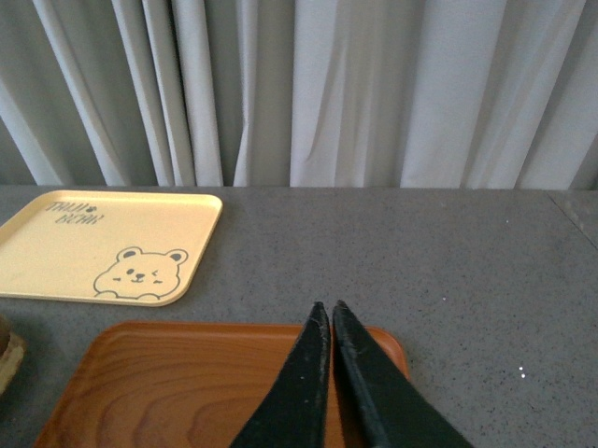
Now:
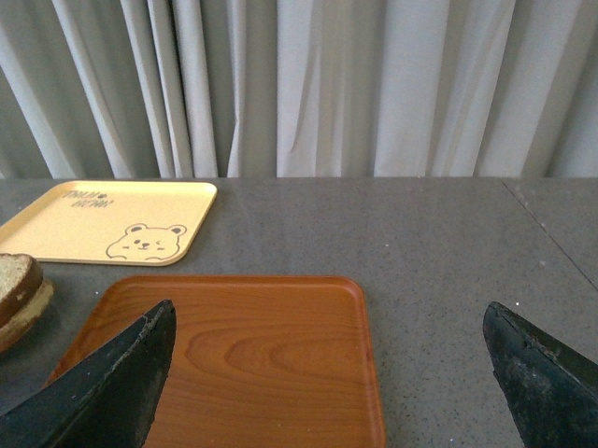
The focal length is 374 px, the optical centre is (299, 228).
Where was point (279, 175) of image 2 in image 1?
[293, 184]
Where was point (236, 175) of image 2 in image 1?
[244, 183]
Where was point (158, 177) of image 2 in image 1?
[155, 186]
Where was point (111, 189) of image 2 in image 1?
[102, 200]
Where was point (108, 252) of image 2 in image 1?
[96, 286]
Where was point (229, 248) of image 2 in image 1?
[238, 282]
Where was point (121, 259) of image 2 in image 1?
[112, 295]
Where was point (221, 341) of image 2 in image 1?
[232, 418]
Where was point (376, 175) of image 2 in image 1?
[403, 185]
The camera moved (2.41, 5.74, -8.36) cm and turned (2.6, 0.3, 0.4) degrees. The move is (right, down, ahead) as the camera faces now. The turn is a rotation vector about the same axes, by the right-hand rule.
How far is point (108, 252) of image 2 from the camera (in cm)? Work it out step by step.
In image 1: (96, 286)
Lens distortion: small
Corrected for the turn = (96, 286) rotated by (-2.6, -0.3, -0.4) degrees = (92, 305)
Shift in y = 305 - 252 = 53 px
Pixels from centre = 305 - 228 = 77 px
Depth = (focal length · move down - pixels from centre · move ahead) / shift = (374 · 5.74 - 77 · (-8.36)) / 53 = (2146.76 - (-643.72)) / 53 = 2790.48 / 53 = 52.7 cm
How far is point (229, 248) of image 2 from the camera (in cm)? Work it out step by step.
In image 1: (238, 282)
Lens distortion: small
Corrected for the turn = (238, 282) rotated by (-2.6, -0.3, -0.4) degrees = (236, 300)
Shift in y = 300 - 248 = 52 px
Pixels from centre = 300 - 228 = 72 px
Depth = (focal length · move down - pixels from centre · move ahead) / shift = (374 · 5.74 - 72 · (-8.36)) / 52 = (2146.76 - (-601.92)) / 52 = 2748.68 / 52 = 52.9 cm
